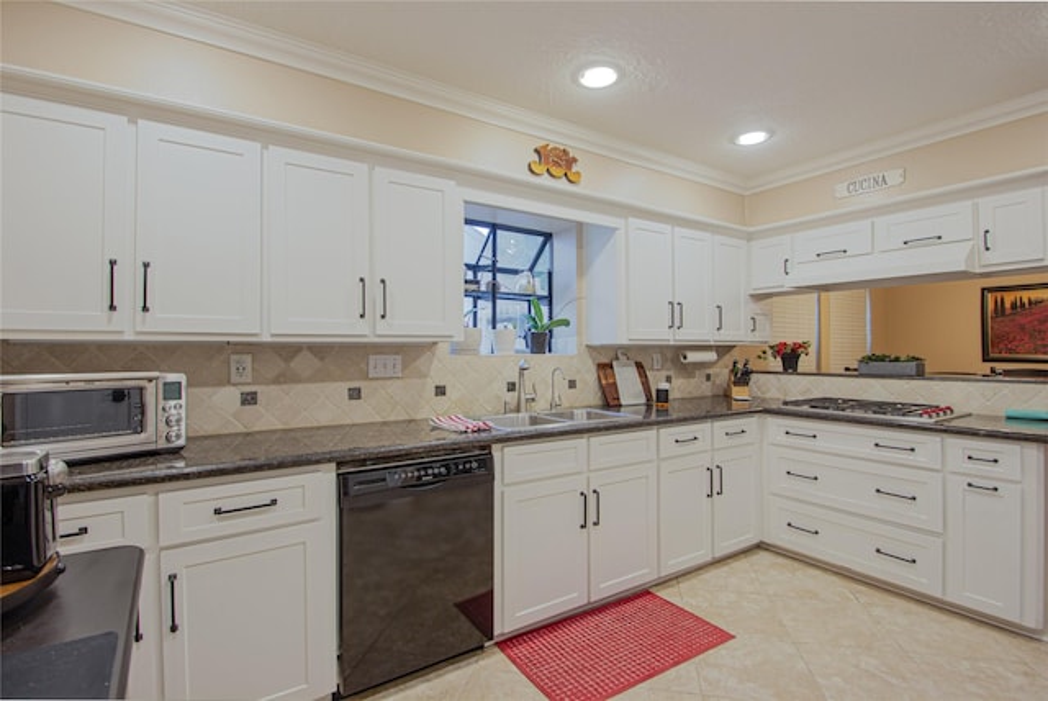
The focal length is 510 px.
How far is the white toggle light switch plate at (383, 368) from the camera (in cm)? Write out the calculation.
Opposite edges: (367, 366), (402, 366)
Real size ≈ 18.1 cm
Size in the image = 402 - 367 = 35 px
Depth = focal length × real size / size in the image = 510 × 18.1 / 35 = 263.7 cm
